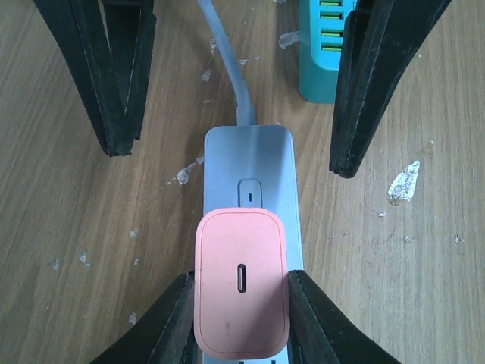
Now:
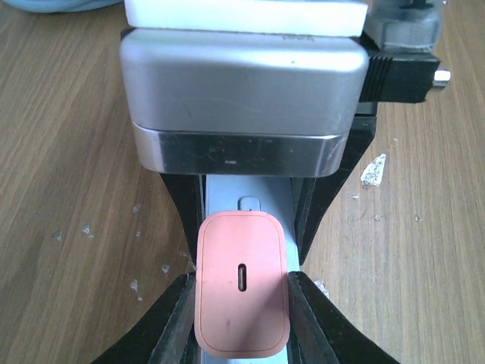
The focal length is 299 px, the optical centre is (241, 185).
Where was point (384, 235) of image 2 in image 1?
[416, 260]
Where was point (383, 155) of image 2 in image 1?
[417, 163]
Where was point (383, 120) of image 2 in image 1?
[418, 118]
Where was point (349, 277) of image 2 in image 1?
[372, 310]
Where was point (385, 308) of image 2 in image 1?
[415, 348]
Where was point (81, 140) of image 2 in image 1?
[76, 158]
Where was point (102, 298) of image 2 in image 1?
[100, 332]
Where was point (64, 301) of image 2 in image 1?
[61, 335]
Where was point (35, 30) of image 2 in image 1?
[27, 37]
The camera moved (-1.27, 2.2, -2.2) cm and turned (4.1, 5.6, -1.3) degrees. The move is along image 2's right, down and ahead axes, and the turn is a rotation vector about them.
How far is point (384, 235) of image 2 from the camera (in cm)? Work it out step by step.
Match in image 1: (416, 260)
Lens distortion: small
Corrected for the turn = (416, 260) rotated by (-4.1, -5.6, 1.3) degrees = (380, 282)
Parallax in y = 282 − 235 = 47 px
Pixels from centre = 282 − 185 = 97 px
Depth = (focal length × move down − pixels from centre × move ahead) ÷ parallax = (299 × 2.2 − 97 × (-2.2)) ÷ 47 = (657.8 − (-213.4)) ÷ 47 = 871.2 ÷ 47 = 18.5 cm
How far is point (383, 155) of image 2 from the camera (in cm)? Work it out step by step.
Match in image 1: (417, 163)
Lens distortion: small
Corrected for the turn = (417, 163) rotated by (-4.1, -5.6, 1.3) degrees = (380, 188)
Parallax in y = 188 − 155 = 33 px
Pixels from centre = 188 − 185 = 3 px
Depth = (focal length × move down − pixels from centre × move ahead) ÷ parallax = (299 × 2.2 − 3 × (-2.2)) ÷ 33 = (657.8 − (-6.6)) ÷ 33 = 664.4 ÷ 33 = 20.1 cm
